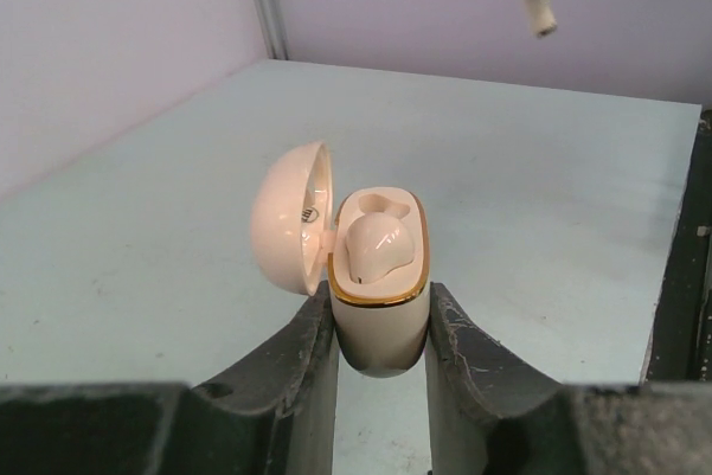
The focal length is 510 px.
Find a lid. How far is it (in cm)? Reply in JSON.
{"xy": [293, 206], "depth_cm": 10.2}
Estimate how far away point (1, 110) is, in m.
0.588
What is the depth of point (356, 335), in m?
0.109
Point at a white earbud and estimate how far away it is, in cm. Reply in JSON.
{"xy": [379, 241], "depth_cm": 10.8}
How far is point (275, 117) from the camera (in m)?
0.710
